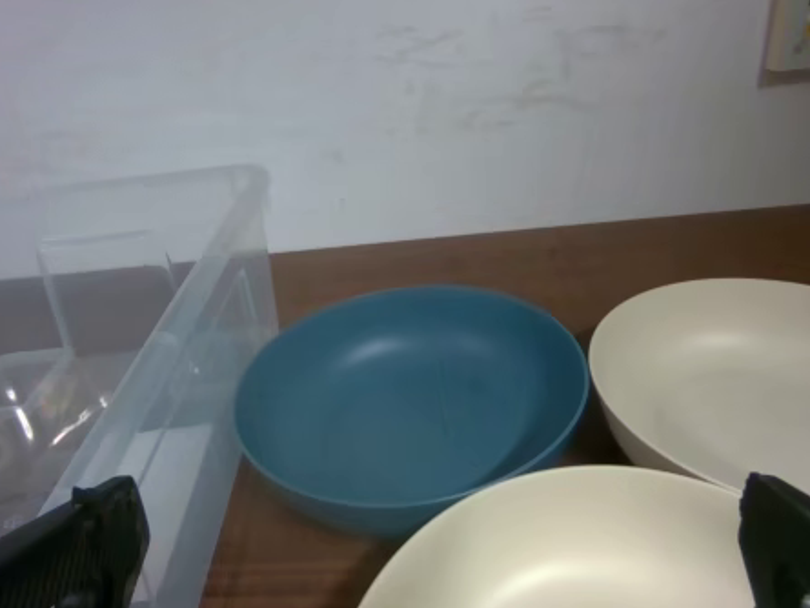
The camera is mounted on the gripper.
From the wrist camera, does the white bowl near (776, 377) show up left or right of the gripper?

Right

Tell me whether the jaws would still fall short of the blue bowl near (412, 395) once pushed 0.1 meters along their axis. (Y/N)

Y

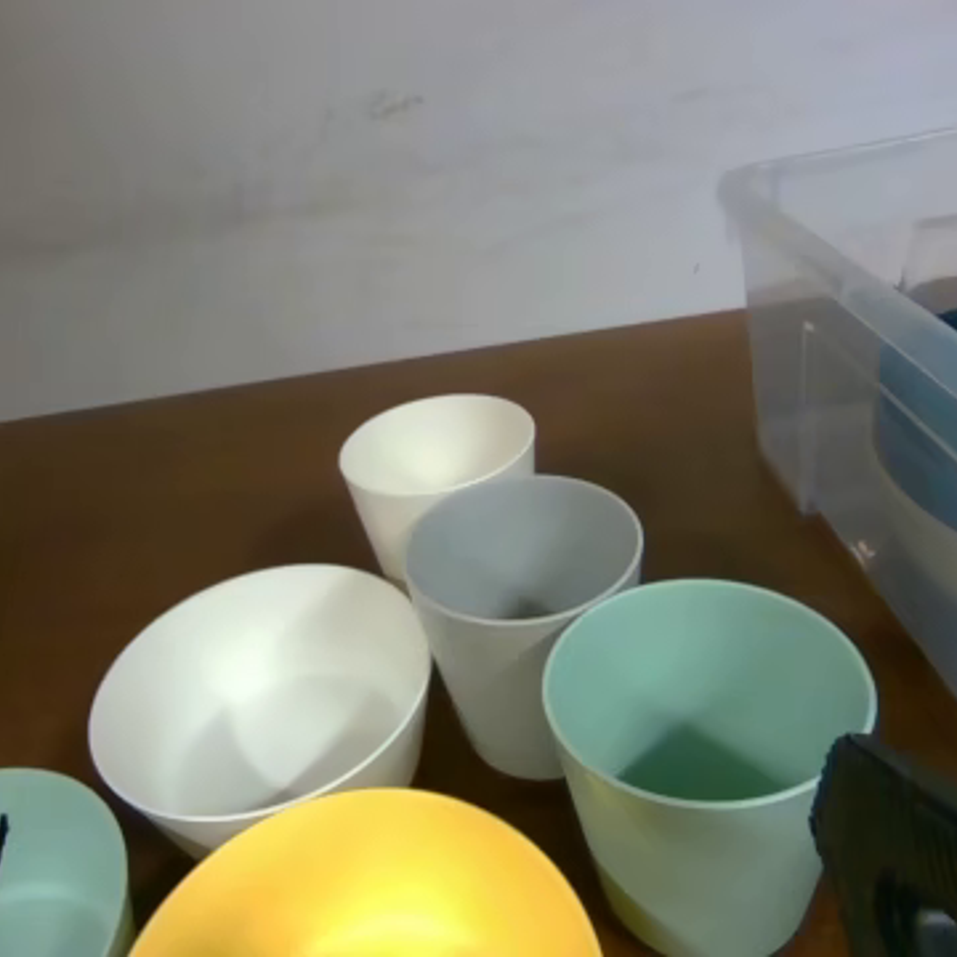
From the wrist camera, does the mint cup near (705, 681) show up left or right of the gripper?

Right

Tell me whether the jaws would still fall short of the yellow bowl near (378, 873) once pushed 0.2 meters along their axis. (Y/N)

N

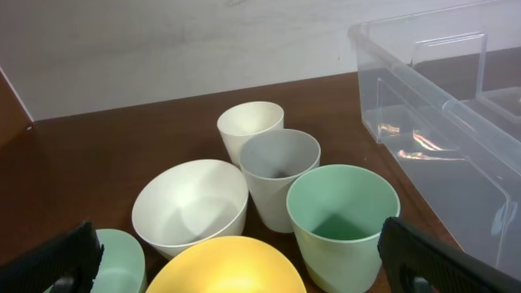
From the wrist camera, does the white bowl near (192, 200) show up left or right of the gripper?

Left

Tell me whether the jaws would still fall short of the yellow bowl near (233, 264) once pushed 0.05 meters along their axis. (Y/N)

Y

